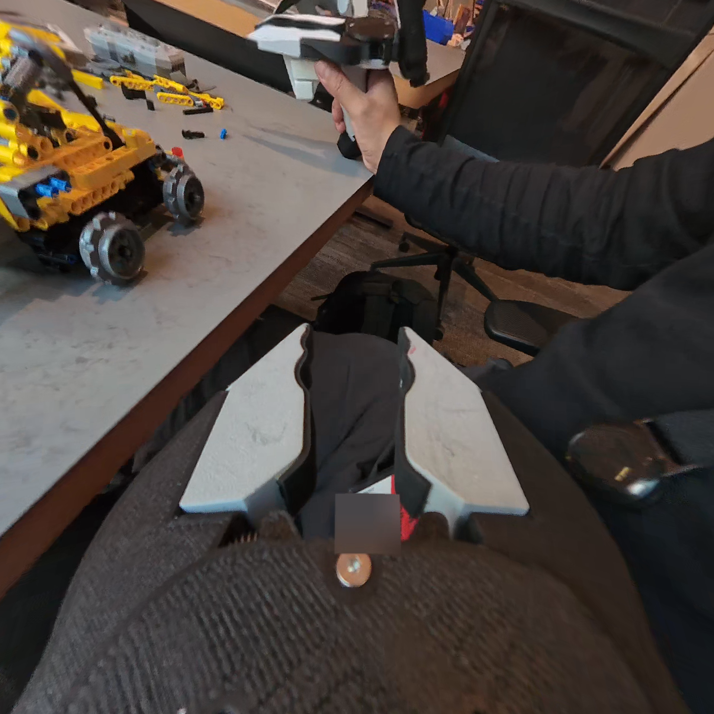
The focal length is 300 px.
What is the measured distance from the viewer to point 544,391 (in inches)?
8.51

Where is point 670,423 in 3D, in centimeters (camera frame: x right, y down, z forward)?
(15.3, 3.2, 14.6)

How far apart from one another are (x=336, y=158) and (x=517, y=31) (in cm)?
69.7

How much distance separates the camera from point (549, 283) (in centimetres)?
186.1

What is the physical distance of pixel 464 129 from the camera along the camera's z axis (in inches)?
35.28

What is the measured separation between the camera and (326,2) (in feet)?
1.715

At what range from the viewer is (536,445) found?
7.6 cm

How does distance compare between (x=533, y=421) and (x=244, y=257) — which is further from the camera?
(x=244, y=257)

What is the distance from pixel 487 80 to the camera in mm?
791

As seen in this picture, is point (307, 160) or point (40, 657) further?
point (307, 160)

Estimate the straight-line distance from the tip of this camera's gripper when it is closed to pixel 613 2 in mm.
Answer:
997

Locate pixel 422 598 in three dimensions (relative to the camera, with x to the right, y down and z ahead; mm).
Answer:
(10, 37, 46)

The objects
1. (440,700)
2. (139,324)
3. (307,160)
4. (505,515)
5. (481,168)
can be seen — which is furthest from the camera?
(307,160)

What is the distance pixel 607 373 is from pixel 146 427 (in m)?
0.270

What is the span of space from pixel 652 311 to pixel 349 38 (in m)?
0.377

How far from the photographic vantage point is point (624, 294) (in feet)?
6.595

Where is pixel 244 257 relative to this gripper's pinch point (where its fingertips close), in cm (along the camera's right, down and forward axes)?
(-8.7, -6.3, 8.1)

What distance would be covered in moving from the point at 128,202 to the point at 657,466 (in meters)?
0.339

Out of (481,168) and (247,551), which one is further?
(481,168)

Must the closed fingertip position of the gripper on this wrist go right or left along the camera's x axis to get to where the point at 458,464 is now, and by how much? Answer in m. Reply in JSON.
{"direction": "right", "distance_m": 0.024}

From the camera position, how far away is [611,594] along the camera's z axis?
1.97 inches

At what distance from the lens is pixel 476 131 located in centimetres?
88.7

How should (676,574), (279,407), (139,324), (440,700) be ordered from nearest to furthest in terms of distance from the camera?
(440,700) → (279,407) → (676,574) → (139,324)

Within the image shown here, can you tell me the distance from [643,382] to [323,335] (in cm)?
28.4

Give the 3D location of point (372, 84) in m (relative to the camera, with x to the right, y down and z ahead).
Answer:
(0.018, -0.314, 0.345)

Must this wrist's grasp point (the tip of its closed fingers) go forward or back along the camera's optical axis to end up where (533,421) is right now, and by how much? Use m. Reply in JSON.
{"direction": "forward", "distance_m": 0.058}

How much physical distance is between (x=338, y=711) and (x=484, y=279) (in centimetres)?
185.9
